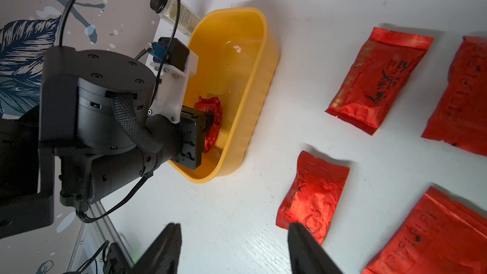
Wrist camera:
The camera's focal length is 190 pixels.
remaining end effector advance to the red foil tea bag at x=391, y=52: 0.153 meters.
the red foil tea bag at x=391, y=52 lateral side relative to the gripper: Right.
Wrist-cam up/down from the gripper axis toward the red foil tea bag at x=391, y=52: Up.
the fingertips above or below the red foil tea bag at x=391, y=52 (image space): Below.
